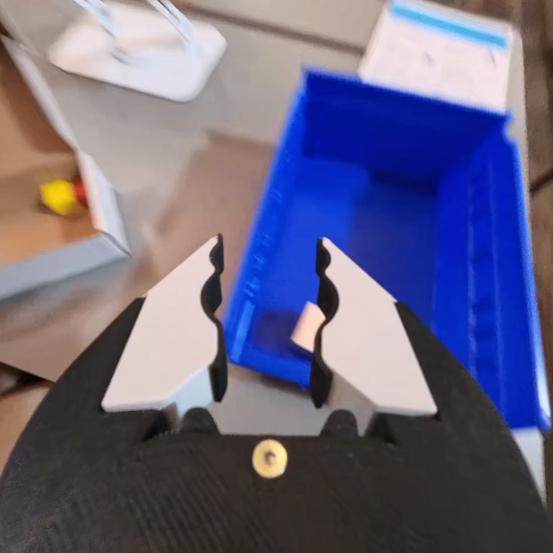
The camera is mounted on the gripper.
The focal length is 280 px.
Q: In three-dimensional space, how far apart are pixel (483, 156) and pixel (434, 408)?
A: Estimated: 33.8 centimeters.
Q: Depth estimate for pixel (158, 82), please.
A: Estimated at 39.9 centimeters.
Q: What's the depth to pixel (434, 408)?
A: Estimated at 6.4 centimeters.
